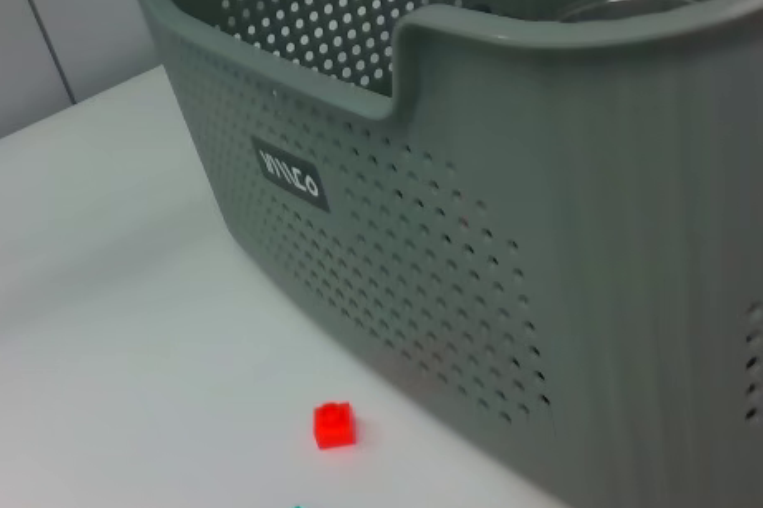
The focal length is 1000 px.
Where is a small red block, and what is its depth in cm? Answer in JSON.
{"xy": [335, 417], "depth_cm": 40.9}
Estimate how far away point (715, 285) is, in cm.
26.0
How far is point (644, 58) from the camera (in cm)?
22.0
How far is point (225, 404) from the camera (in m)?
0.452
